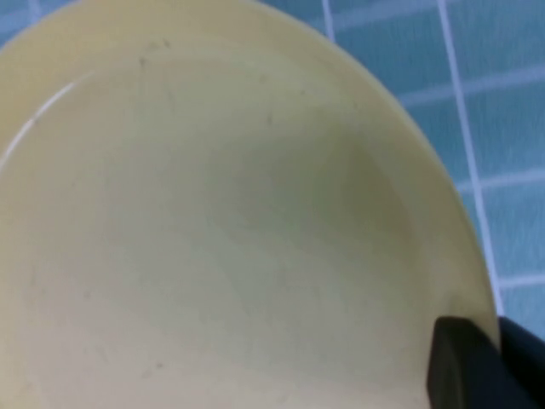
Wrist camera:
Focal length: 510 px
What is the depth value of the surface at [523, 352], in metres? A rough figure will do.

I'd say 0.09 metres.

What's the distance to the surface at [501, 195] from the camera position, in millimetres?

Approximately 222 millimetres.

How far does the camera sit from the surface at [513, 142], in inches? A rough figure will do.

The depth is 9 inches.

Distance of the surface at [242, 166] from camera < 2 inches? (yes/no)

no

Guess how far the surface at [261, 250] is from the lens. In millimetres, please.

Around 144 millimetres.

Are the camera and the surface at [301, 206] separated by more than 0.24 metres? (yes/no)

no

